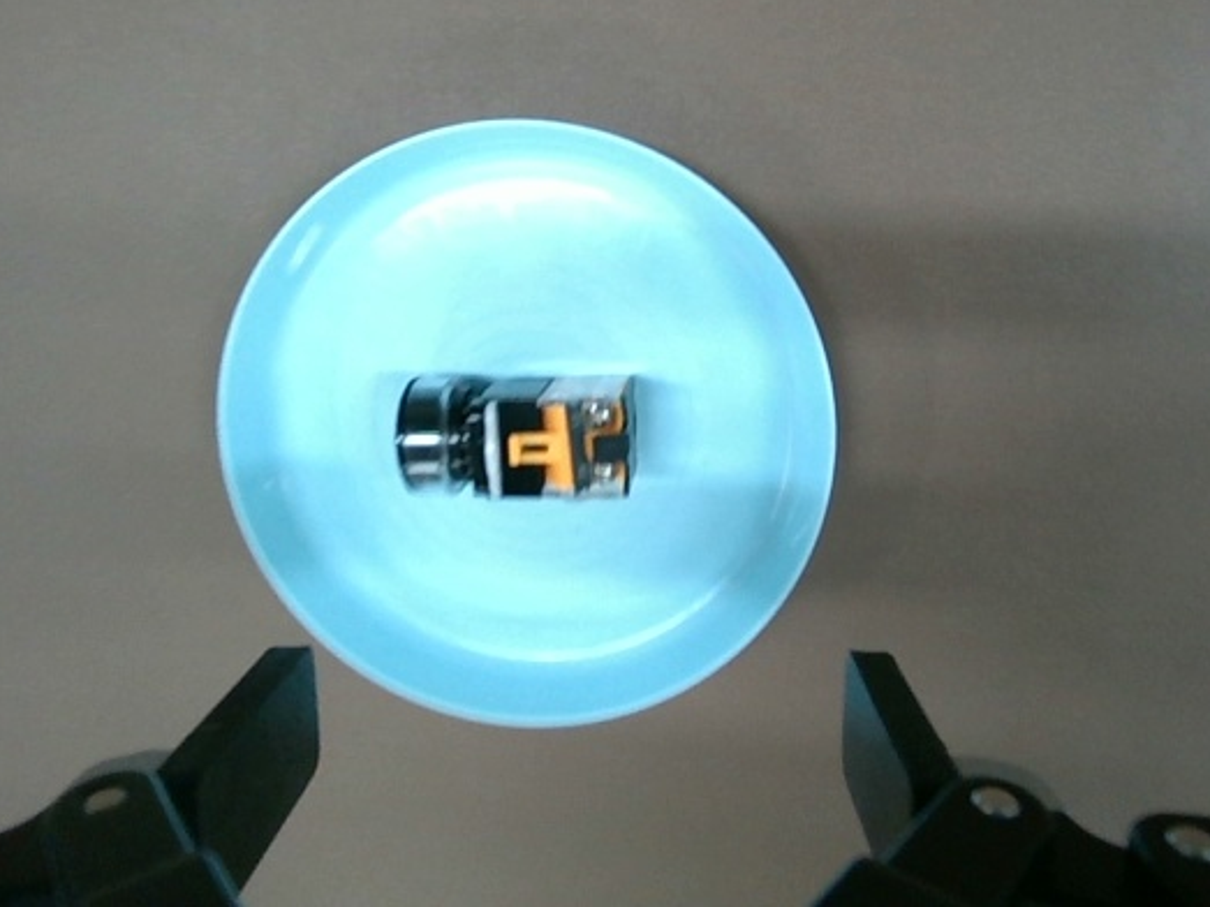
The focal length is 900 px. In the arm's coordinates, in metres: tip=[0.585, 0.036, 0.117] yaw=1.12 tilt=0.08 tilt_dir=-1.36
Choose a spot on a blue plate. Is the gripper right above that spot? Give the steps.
Blue plate: at (318, 260)
Going straight down, the gripper lands at: (628, 509)
Error right in the picture ≈ -0.089 m
Error up in the picture ≈ 0.079 m
Picture right, in the arm's axes = (cos(yaw), sin(yaw)) = (cos(1.12), sin(1.12)) = (0.436, 0.900)
Picture up, in the arm's axes = (-sin(yaw), cos(yaw)) = (-0.900, 0.436)
Move = error right × picture right + error up × picture up = -0.089 × (0.436, 0.900) + 0.079 × (-0.900, 0.436) = (-0.110, -0.046) m
New position = tip + move = (0.585, 0.036) + (-0.110, -0.046) = (0.475, -0.010) m
Length of the move = √((-0.110)² + (-0.046)²) = 0.119 m
Lined up (within 0.02 m)? 0.119 ≥ 0.02, so no
